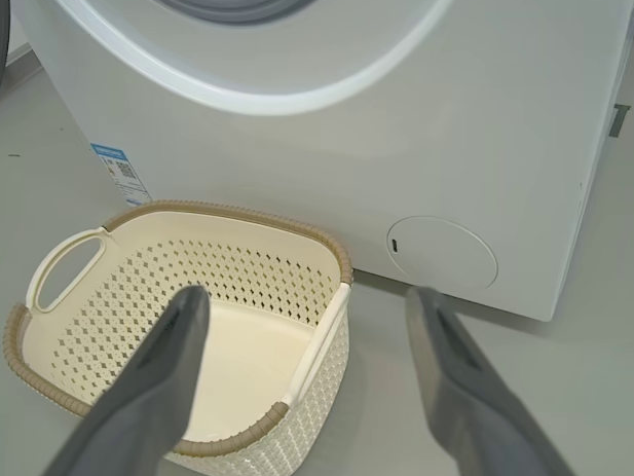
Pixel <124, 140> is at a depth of 23 inches.
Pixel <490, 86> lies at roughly 14 inches from the camera.
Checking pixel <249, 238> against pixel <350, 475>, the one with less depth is pixel <350, 475>.
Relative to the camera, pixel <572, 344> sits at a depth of 19 inches.
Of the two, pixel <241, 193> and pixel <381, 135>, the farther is pixel <241, 193>.
